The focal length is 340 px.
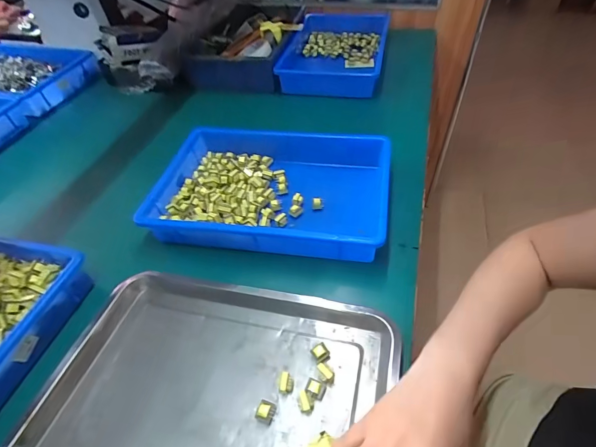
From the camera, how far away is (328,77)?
761mm

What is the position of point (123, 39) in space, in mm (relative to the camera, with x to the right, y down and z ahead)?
(-417, -438, 849)

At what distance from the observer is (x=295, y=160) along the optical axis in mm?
645

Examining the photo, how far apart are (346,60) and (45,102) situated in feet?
2.440

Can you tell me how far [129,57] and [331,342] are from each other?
0.849m

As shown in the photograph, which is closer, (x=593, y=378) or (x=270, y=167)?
(x=593, y=378)

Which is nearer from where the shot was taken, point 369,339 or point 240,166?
point 369,339

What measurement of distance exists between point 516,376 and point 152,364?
497 millimetres

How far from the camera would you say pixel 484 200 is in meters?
1.637

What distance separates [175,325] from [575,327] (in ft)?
1.800

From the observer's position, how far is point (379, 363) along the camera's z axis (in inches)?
15.43

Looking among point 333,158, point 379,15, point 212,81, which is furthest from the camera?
point 379,15

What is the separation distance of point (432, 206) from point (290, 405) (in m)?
1.339

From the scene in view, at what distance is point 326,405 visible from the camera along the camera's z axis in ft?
1.216

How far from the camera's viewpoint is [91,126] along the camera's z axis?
0.936m

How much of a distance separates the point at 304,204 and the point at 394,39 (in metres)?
0.694

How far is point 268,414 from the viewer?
1.181ft

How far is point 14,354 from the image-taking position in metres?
0.407

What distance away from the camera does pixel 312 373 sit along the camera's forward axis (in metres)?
0.393

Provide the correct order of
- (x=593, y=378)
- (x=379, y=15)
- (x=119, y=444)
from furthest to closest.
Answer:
(x=379, y=15) > (x=593, y=378) > (x=119, y=444)

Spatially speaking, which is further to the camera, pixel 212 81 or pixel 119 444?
pixel 212 81

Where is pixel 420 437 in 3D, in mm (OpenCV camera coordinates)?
(93, 162, 248)

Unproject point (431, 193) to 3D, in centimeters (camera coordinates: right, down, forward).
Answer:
(60.1, -13.5, 150.4)
